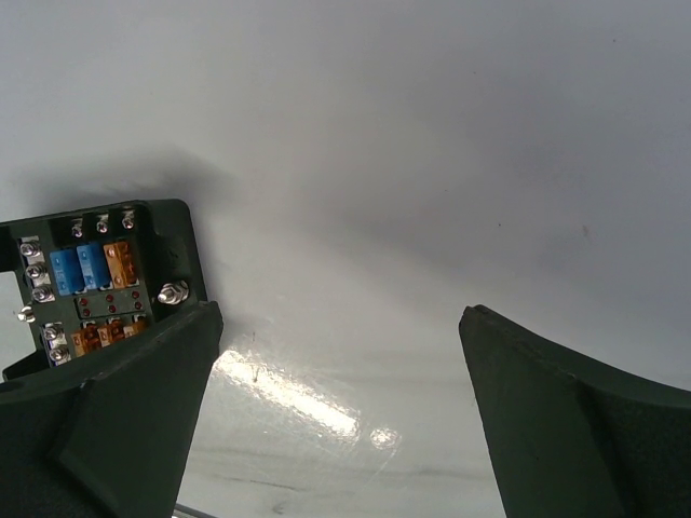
depth order the spot at pixel (553, 62) vs the spot at pixel (214, 356) - farther:
spot at pixel (553, 62)
depth order the spot at pixel (31, 285) vs the spot at pixel (375, 473) - farther:
spot at pixel (375, 473)
depth order the spot at pixel (271, 151) vs the spot at pixel (633, 386) - farther:
spot at pixel (271, 151)
depth of the spot at pixel (500, 274) (inches):
7.7
